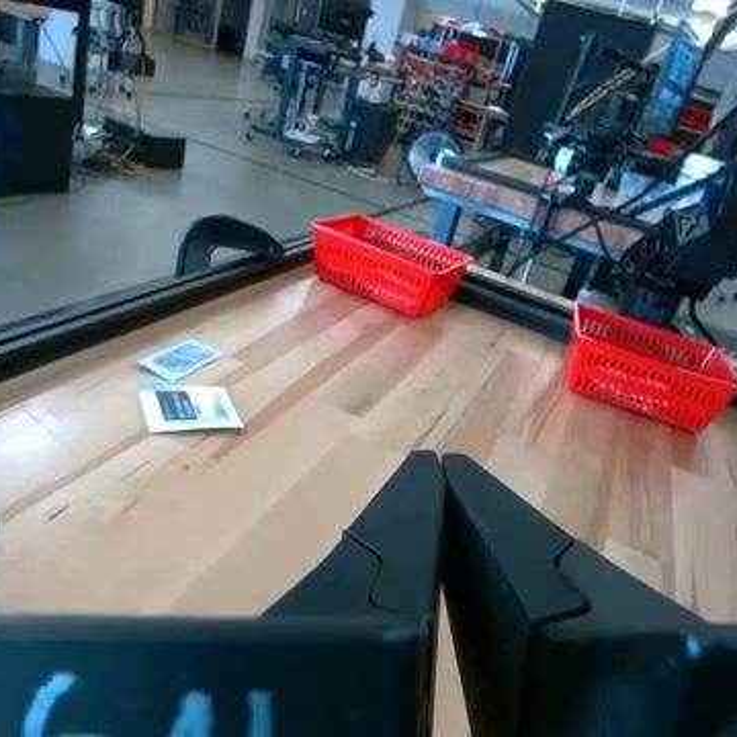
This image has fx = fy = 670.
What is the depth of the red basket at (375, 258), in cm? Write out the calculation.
Actual size ≈ 15.1 cm
Edges: (313, 235), (450, 290)
Apparent size = √((450 - 313)² + (290 - 235)²) = 148 px
Distance from the camera = focal length · actual size / apparent size = 670 · 15.1 / 148 = 68.4 cm
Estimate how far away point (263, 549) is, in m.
0.321
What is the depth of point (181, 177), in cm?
362.7
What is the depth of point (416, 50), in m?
3.708
